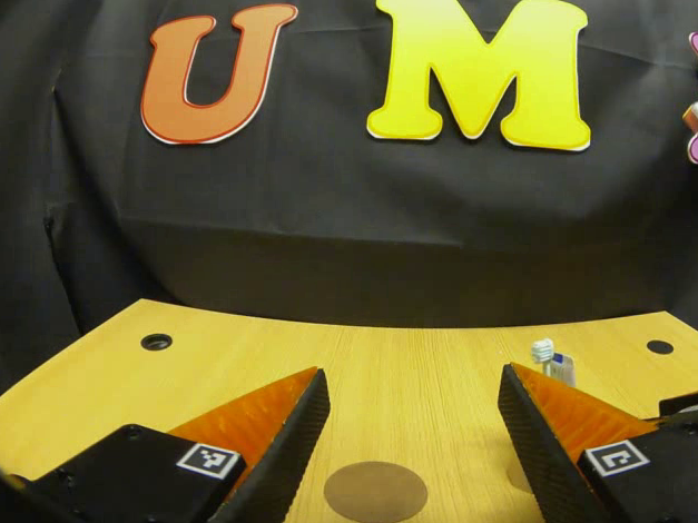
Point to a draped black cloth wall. [380, 218]
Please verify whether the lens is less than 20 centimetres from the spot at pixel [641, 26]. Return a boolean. False
